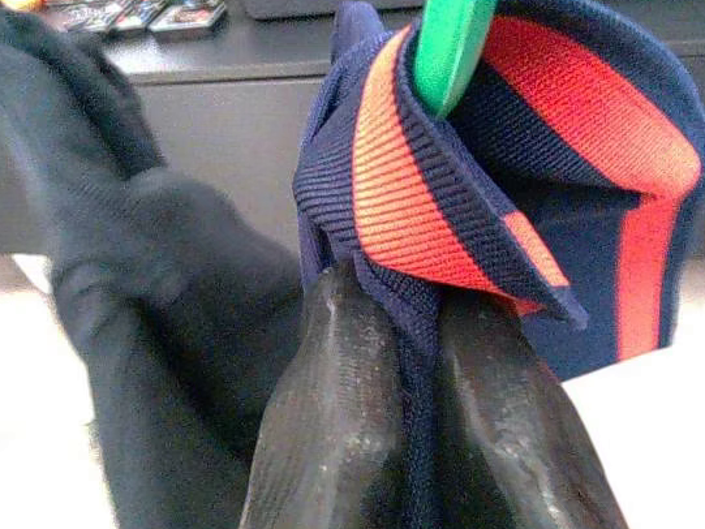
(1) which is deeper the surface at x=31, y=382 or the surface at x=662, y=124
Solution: That would be the surface at x=31, y=382.
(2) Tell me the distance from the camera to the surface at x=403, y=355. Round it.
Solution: That's 7 centimeters.
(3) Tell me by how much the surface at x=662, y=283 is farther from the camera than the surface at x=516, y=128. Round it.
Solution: by 3 centimeters
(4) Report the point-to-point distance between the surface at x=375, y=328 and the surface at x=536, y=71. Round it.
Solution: Close to 4 centimeters.
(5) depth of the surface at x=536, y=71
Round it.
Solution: It's 7 centimeters away.
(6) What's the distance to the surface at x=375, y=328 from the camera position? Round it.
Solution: Estimated at 7 centimeters.
